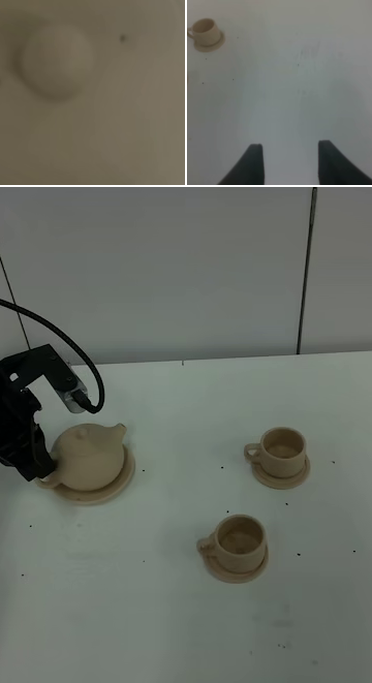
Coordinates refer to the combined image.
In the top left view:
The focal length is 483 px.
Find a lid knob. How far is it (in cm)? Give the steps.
Pixel: (56, 59)
Opposite edges: (36, 89), (78, 30)
Span in pixels = √((78 - 36)² + (89 - 30)²) = 72 px
Actual span ≈ 2.4 cm
Depth = focal length · actual span / span in pixels = 483 · 2.4 / 72 = 16.1 cm
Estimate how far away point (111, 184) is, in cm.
16.5
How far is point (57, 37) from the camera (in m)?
0.158
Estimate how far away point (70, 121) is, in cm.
16.0
